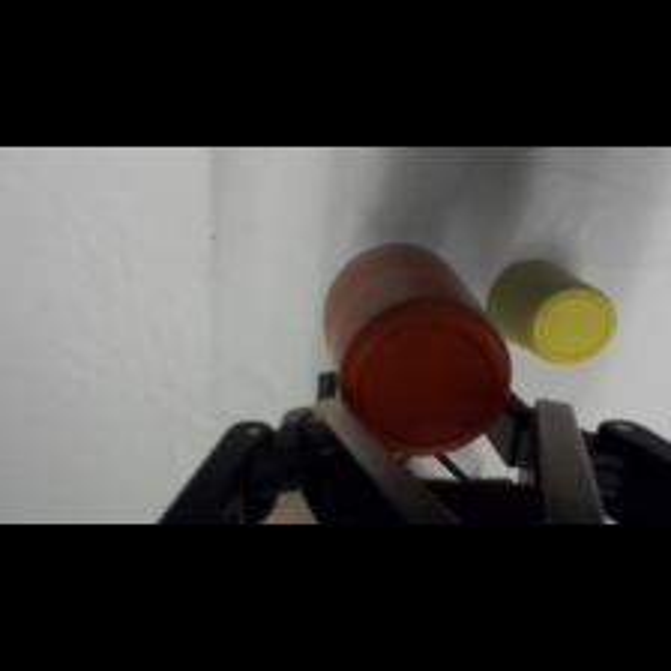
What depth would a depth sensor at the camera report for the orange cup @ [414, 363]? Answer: 120mm
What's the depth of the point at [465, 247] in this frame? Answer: 323mm
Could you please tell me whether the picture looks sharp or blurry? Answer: Rather blurry, with soft edges.
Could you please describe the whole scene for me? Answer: A black robotic gripper reaches in from the bottom of the view, close to a large reddish-orange cup that is upside down. A smaller yellow cup, also upside down, sits to its right. Both are on a plain, whitish surface with soft shadows.
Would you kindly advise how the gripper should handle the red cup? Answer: Close the fingers gently around its sides so that it is not squashed or knocked over.
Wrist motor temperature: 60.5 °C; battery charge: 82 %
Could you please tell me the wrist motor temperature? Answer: It is 60.5 °C.
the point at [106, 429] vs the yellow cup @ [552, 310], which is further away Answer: the point at [106, 429]
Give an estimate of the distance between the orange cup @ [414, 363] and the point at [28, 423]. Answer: 515mm
